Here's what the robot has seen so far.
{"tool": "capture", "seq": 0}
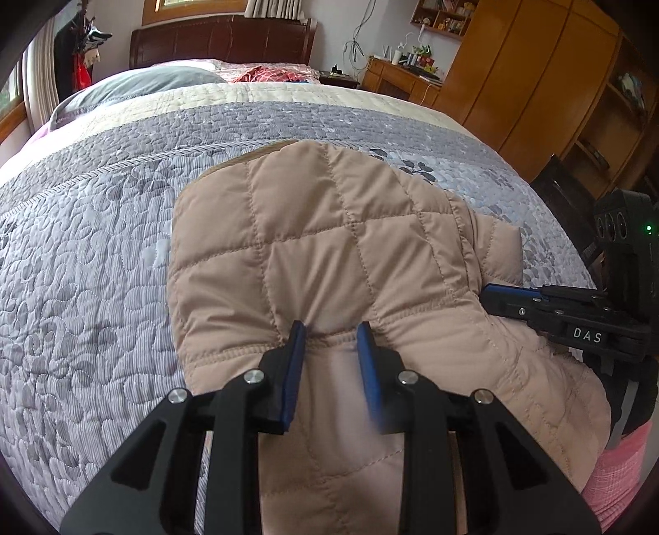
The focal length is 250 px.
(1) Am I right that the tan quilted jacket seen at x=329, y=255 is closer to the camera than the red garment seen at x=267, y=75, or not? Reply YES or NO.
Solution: YES
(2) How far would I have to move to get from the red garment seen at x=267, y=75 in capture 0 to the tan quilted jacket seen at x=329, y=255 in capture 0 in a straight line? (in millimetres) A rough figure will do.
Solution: Straight line: 1503 mm.
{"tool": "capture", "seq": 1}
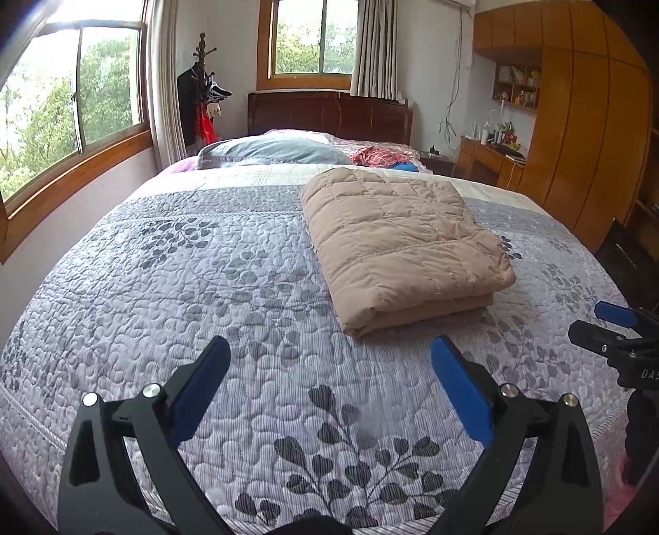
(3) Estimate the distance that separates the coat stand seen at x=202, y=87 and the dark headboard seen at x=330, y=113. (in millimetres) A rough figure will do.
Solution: It's about 1328 mm.
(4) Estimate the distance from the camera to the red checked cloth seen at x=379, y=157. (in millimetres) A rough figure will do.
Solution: Estimated at 1557 mm.
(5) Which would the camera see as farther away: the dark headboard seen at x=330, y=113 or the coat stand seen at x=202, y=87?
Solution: Probably the dark headboard.
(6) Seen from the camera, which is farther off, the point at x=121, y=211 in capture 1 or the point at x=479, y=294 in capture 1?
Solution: the point at x=121, y=211 in capture 1
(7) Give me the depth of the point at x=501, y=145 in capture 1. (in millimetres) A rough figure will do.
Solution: Close to 2157 mm.
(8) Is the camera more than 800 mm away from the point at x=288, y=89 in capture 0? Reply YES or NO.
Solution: NO
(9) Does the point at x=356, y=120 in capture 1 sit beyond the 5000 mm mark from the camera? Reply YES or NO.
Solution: NO
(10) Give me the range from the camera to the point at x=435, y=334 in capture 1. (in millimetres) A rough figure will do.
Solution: About 262 mm from the camera.
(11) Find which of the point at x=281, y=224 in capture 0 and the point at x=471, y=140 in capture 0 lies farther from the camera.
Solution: The point at x=471, y=140 in capture 0 is further.
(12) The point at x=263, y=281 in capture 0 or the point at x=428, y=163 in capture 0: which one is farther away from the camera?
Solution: The point at x=428, y=163 in capture 0 is further away.
